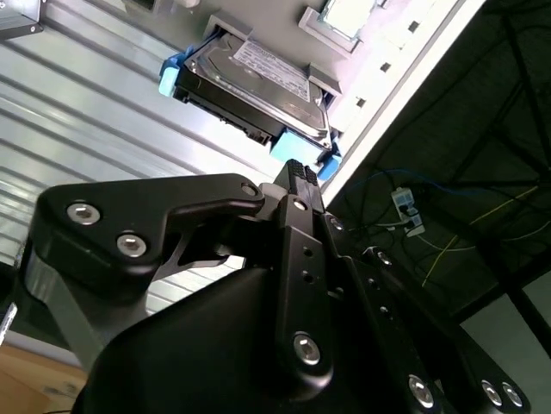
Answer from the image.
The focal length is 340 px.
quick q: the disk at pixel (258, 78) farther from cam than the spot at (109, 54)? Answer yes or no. no
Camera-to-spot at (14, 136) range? Depth: 38.8 cm.
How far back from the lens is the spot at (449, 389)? Maybe 8.7 cm.
